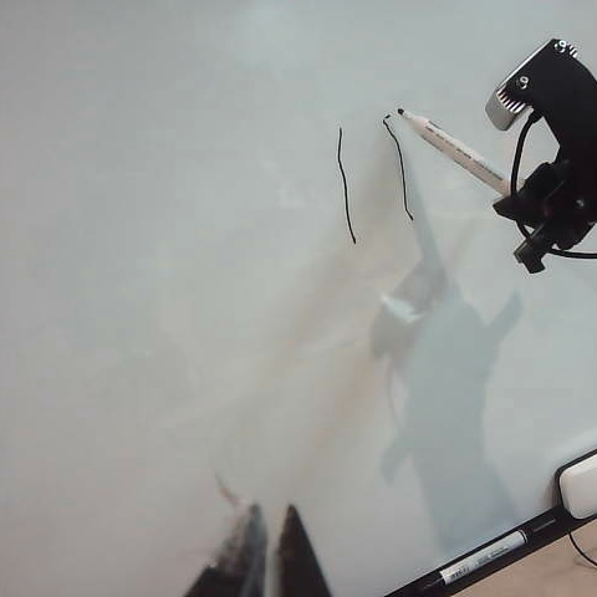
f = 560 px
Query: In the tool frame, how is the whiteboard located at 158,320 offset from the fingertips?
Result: Left 13.6cm / down 16.9cm / forward 34.7cm.
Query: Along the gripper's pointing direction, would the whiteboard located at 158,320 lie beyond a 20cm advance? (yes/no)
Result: Yes.
